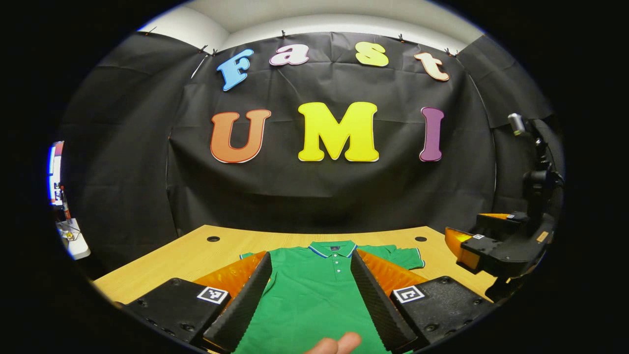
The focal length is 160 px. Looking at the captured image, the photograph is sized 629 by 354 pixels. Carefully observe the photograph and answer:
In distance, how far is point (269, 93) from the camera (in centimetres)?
66.1

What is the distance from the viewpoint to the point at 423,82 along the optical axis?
51.3 cm

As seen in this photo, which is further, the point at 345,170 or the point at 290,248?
the point at 345,170

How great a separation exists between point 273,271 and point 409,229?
23.87 inches

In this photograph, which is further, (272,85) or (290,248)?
(272,85)

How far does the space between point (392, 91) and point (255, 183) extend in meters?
0.813

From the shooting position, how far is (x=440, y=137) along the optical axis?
0.546 m

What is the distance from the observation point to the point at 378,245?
19.24 inches

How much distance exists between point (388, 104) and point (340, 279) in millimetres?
773

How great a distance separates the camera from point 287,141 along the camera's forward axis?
2.201ft

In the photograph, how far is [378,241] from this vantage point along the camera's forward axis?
522mm

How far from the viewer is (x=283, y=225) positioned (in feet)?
2.259

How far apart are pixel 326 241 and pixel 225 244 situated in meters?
0.382

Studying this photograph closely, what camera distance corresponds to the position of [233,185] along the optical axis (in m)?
0.665

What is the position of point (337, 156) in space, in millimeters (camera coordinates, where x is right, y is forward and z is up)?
(102, 647, 110)

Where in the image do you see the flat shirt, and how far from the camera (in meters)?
[314, 295], 0.262 meters

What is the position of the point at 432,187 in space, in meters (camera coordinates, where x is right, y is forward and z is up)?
(0.572, 0.604, -0.043)
